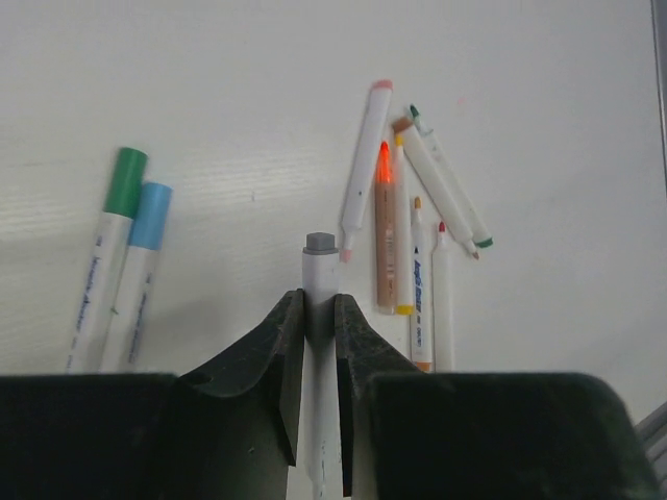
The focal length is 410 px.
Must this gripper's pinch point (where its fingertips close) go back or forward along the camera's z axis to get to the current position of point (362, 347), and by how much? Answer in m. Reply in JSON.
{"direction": "back", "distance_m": 0.058}

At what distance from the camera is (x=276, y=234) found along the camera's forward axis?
0.22 metres

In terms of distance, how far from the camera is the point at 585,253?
358 millimetres

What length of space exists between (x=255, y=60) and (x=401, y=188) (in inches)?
4.30

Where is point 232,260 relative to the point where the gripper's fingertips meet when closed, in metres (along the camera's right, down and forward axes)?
(-0.048, -0.014, 0.061)

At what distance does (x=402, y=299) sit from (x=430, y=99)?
13.4 cm

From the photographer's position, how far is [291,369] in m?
0.10

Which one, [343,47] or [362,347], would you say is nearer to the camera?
[362,347]

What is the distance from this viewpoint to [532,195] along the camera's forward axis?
1.056ft

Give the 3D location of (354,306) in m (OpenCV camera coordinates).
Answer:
(0.006, 0.016, 0.126)

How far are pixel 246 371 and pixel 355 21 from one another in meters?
0.23

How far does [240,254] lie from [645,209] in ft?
1.35

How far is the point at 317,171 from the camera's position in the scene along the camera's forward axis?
9.15 inches

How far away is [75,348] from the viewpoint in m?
0.18

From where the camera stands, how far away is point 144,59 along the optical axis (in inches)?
7.42

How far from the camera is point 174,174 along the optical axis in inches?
7.71

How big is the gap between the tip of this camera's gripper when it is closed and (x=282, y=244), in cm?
8.1

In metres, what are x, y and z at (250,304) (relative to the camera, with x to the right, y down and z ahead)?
(-0.045, 0.026, 0.216)

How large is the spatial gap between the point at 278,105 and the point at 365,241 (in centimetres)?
9.1

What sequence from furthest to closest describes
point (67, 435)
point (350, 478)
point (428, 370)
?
point (428, 370)
point (350, 478)
point (67, 435)

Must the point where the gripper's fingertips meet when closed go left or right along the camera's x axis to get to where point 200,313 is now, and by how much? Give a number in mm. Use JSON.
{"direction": "left", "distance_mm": 62}

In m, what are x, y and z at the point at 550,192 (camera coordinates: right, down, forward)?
(0.176, -0.052, 0.333)

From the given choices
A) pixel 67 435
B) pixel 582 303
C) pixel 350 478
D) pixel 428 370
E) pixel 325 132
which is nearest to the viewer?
pixel 67 435

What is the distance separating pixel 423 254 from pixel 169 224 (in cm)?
15.2

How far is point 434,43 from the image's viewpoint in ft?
0.89

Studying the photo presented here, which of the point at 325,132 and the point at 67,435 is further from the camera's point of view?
the point at 325,132
